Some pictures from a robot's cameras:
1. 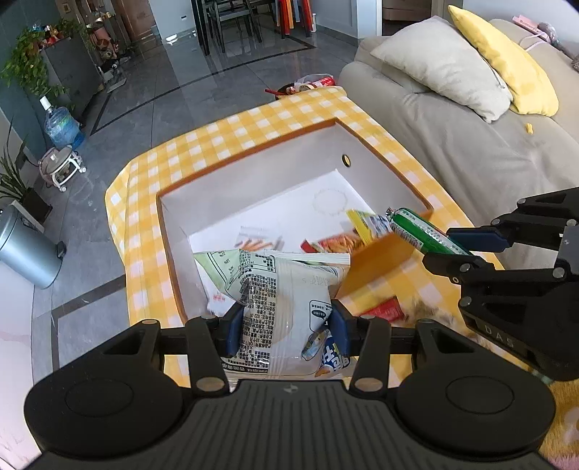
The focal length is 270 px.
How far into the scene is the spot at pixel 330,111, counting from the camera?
575 millimeters or so.

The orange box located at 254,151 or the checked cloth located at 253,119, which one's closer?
The nearer one is the orange box.

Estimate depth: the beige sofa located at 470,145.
Roughly 503 millimeters.

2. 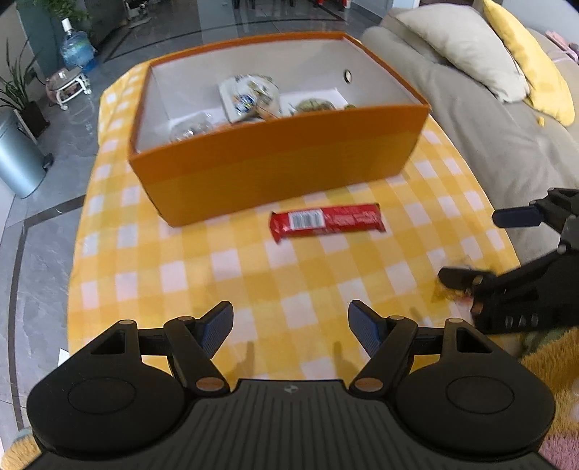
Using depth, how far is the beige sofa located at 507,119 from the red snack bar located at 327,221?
557 millimeters

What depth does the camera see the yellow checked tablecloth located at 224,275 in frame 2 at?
It's 256 millimeters away.

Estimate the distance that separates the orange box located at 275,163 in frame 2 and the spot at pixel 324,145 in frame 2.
I'd say 48 millimeters.

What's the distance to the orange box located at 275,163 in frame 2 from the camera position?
I'd estimate 239 millimeters.

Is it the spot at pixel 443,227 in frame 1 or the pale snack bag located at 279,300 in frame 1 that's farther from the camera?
Probably the spot at pixel 443,227 in frame 1.

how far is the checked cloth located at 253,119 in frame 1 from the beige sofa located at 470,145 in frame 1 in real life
They're about 522 millimeters apart.

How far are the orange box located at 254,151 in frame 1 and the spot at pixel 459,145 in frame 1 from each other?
I get 492 millimeters.

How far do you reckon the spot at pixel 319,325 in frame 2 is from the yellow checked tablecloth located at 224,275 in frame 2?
Close to 102 millimeters.

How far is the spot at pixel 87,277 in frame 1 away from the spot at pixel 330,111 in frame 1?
roughly 1103 millimeters

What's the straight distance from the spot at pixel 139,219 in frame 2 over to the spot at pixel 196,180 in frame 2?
Somewhere around 113 millimeters.

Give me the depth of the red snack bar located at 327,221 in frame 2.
The depth is 269 millimeters.

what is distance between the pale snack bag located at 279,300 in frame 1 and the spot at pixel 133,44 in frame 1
About 5754 millimeters apart.

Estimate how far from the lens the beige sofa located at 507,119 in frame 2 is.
About 426 millimeters.

